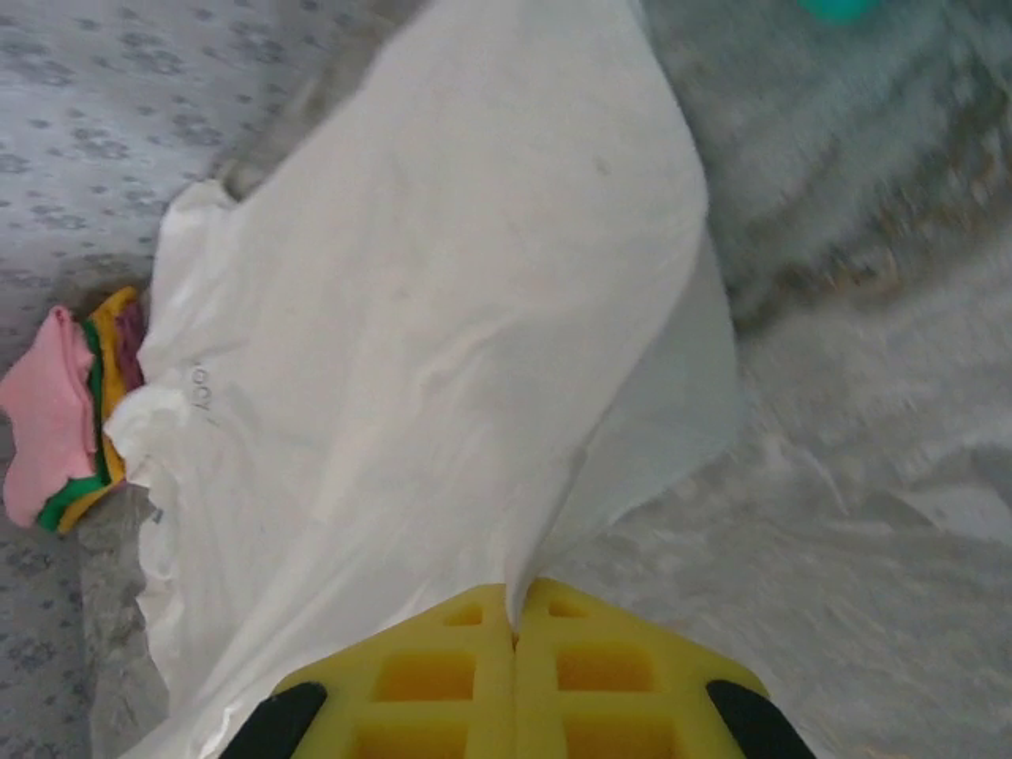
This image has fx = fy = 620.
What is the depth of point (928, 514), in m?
0.235
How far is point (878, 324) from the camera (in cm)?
25.2
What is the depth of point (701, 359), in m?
0.293
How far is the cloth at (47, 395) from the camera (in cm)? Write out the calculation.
True span ≈ 19.8 cm
Edge pixels: (46, 318), (49, 495)
Apparent span = √((49 − 46)² + (495 − 318)²) = 177 px
Depth = focal length × true span ÷ apparent span = 620 × 19.8 ÷ 177 = 69.4 cm
